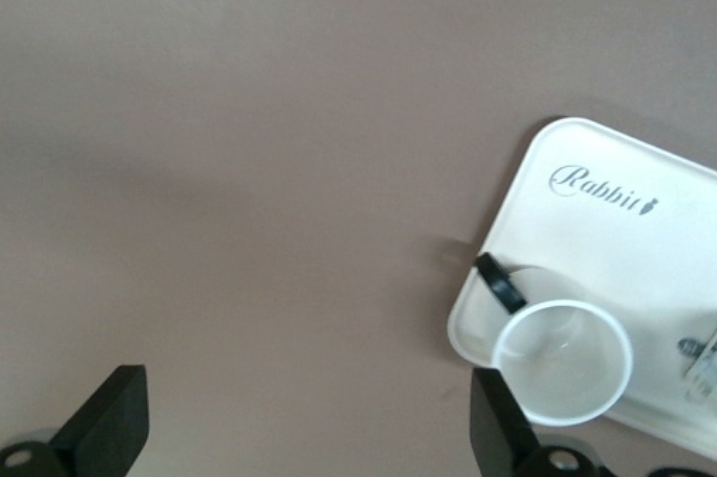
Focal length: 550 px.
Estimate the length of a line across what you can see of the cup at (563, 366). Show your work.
True size ≈ 11.5 cm
Edge pixels: (548, 271), (572, 423)
Size in the image = √((572 - 548)² + (423 - 271)²) = 154 px
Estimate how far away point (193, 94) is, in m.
0.455
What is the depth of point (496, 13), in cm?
42.5
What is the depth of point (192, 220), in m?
0.475
